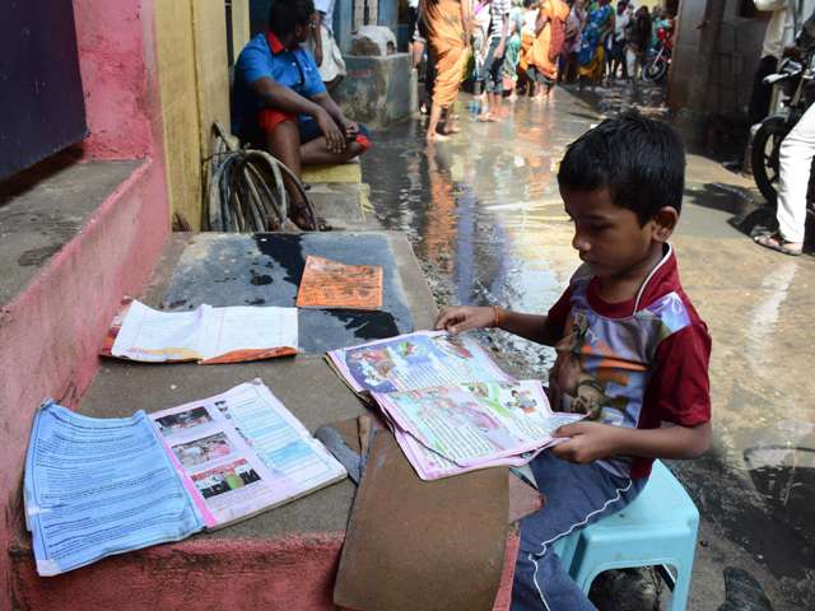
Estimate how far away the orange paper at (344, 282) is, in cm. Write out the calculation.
Opposite edges: (300, 281), (383, 286)
True size ≈ 26.7 cm
Apparent size = √((383 - 300)² + (286 - 281)²) = 83 px
Focal length ≈ 770 px
Distance = focal length · true size / apparent size = 770 · 26.7 / 83 = 247.7 cm
